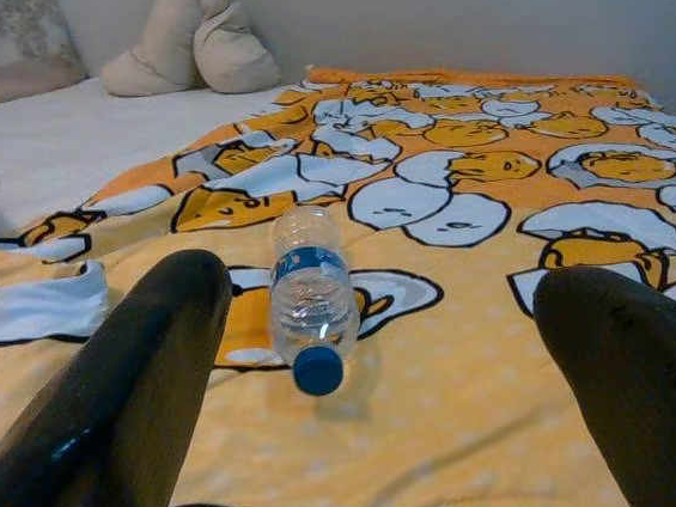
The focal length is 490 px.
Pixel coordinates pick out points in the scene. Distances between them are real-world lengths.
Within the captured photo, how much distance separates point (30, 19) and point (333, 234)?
143.9cm

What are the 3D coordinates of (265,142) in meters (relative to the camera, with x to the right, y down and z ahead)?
(-0.116, -0.176, 0.765)

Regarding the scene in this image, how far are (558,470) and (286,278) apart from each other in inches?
7.59

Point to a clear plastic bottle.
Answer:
(311, 298)

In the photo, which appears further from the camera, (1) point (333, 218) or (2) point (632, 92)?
(2) point (632, 92)

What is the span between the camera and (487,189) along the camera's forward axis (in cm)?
56.2

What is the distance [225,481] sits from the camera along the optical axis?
0.834 feet

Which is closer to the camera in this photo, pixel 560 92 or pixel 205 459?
pixel 205 459

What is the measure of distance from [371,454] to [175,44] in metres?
1.232

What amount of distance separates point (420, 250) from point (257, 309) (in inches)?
6.31

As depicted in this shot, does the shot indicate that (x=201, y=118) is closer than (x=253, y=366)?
No

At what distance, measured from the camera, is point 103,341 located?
66 millimetres

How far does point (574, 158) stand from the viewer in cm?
64.6

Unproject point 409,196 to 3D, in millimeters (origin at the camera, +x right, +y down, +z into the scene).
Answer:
(83, -66, 558)

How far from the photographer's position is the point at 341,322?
30.6 centimetres

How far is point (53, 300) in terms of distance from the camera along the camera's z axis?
339mm

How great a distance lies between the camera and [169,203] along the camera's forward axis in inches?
20.86

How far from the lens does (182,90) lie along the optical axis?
1288 millimetres
